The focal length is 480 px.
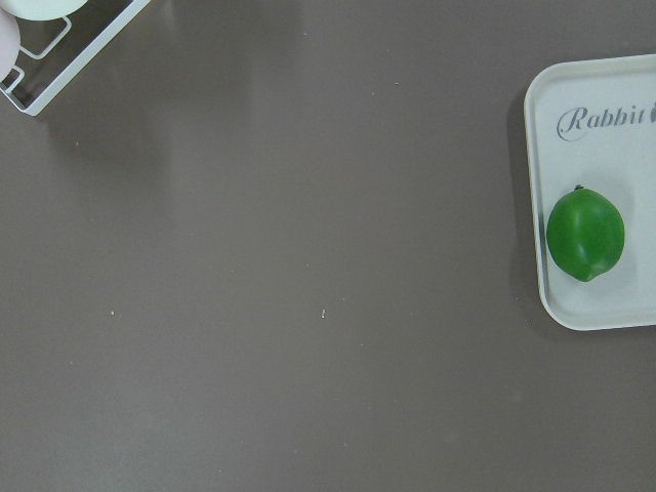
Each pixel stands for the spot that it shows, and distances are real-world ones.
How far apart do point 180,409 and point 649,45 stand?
506mm

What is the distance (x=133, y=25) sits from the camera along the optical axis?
1.366 ft

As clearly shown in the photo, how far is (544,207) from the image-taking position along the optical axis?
1.313ft

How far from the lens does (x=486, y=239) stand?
15.93 inches

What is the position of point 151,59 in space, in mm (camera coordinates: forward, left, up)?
(416, 155, 165)

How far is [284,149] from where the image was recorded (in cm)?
41.2

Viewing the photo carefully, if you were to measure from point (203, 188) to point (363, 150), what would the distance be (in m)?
0.14

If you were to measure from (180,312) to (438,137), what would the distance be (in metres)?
0.27

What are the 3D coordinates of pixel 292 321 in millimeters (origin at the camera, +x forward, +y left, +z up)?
(412, 31, -63)

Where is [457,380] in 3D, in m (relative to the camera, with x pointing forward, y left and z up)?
(0.407, -0.110, -0.113)

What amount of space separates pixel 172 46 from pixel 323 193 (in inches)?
7.23

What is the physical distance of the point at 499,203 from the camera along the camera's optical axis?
15.90 inches

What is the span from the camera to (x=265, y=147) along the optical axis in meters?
0.41

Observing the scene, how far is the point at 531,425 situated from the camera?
0.40 m

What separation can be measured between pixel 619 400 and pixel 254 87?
1.342 ft

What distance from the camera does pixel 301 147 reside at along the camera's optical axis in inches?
16.18

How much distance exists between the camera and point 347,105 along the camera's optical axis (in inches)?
16.10

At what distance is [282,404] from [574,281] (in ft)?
0.88
